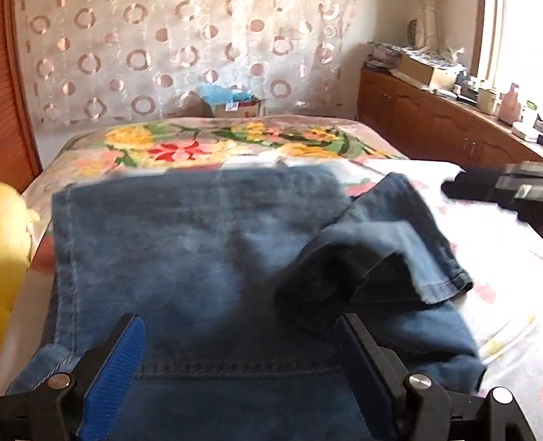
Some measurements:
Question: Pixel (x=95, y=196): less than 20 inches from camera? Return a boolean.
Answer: True

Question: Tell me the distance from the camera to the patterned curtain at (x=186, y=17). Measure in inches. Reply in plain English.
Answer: Estimated at 64.0 inches.

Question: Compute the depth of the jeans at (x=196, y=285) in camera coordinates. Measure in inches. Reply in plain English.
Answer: 8.3 inches.

